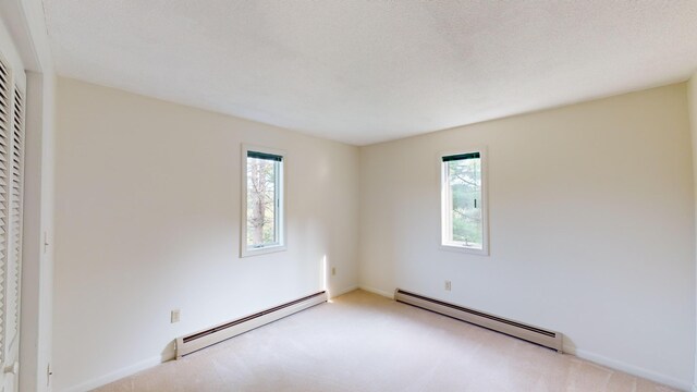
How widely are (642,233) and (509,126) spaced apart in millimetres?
1452

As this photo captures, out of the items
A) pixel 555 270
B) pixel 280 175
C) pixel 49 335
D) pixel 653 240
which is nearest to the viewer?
pixel 49 335

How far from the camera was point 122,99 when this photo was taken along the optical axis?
225 cm

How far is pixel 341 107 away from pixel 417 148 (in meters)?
1.53

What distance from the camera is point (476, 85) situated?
2.16 meters

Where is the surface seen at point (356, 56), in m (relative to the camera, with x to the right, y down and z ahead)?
(0.05, -0.88, 1.72)

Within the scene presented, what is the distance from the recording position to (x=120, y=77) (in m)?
2.03

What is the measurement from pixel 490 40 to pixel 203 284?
3.08m

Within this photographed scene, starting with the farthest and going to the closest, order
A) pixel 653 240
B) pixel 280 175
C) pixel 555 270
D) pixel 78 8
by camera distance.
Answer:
pixel 280 175 > pixel 555 270 > pixel 653 240 > pixel 78 8

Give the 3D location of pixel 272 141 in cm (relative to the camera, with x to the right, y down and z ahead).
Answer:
(-92, -67, 333)

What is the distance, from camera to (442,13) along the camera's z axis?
133cm

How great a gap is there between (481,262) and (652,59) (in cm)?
221

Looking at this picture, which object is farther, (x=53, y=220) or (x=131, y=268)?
(x=131, y=268)

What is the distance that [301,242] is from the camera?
366cm

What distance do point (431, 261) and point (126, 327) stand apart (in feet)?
10.6

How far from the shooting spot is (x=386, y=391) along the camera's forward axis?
2055 millimetres

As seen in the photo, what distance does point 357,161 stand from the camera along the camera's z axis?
451 cm

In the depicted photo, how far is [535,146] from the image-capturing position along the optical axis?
9.19ft

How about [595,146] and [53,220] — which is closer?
[53,220]

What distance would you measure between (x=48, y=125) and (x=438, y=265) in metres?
3.76

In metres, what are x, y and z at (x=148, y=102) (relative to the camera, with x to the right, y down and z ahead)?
(-1.75, -0.82, 2.39)

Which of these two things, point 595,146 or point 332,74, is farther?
point 595,146

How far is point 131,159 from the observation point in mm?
2287
